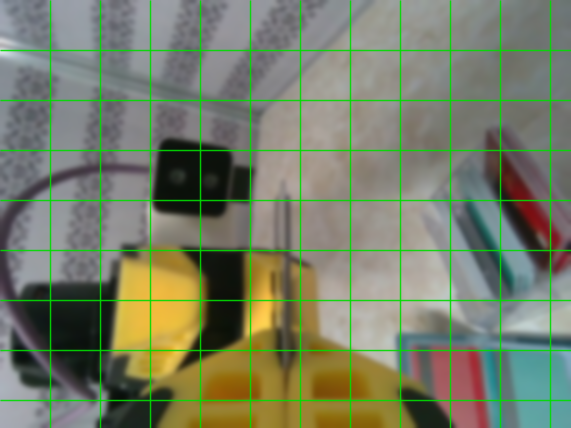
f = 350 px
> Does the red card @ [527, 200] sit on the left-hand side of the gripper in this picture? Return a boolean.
false
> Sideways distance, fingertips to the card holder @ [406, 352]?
right 10.8 cm
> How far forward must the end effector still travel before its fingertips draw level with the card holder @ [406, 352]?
15.9 cm
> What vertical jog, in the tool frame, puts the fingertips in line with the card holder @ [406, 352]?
down 17.2 cm
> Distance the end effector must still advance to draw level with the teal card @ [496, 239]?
12.3 cm
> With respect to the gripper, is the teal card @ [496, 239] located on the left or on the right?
right
